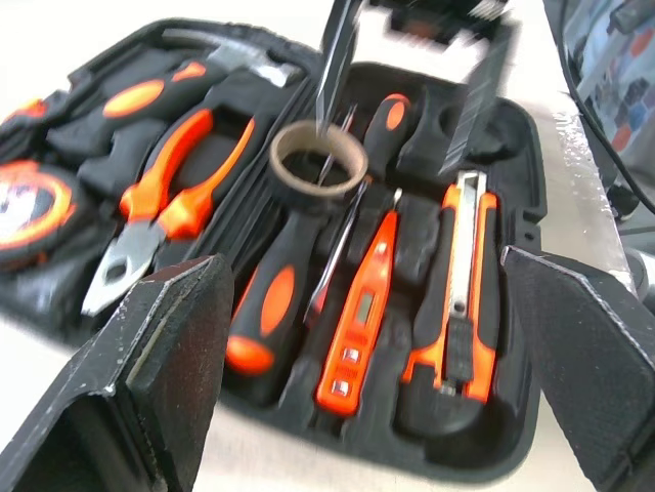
I'm wondering whether the black-orange screwdriver @ x=446, y=379 is less wide than 2.8 inches.
Yes

